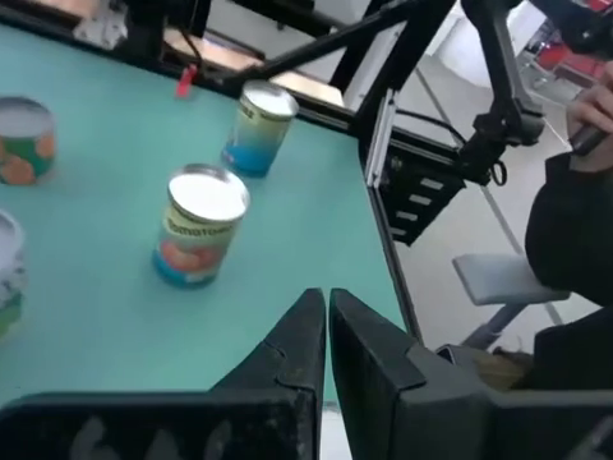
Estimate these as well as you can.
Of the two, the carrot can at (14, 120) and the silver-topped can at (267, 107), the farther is the silver-topped can.
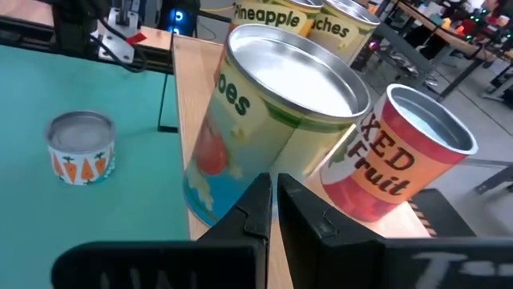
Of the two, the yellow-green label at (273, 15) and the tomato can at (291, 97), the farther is the yellow-green label.
